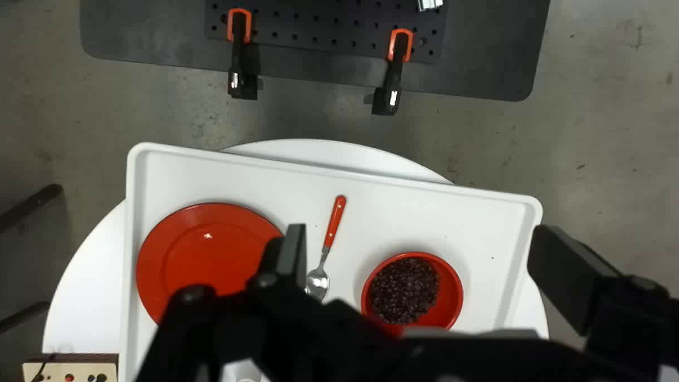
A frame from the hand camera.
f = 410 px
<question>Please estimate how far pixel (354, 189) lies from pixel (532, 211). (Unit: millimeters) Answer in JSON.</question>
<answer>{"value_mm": 297}</answer>
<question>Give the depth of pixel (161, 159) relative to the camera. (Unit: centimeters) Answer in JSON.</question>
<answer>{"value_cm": 64.4}</answer>
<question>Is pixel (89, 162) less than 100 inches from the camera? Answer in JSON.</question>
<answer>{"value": true}</answer>
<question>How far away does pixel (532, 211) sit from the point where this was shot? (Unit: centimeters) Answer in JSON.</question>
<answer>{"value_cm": 68.1}</answer>
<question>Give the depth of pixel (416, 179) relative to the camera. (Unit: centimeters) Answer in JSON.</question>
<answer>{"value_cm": 66.9}</answer>
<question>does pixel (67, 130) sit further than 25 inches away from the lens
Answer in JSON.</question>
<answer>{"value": true}</answer>
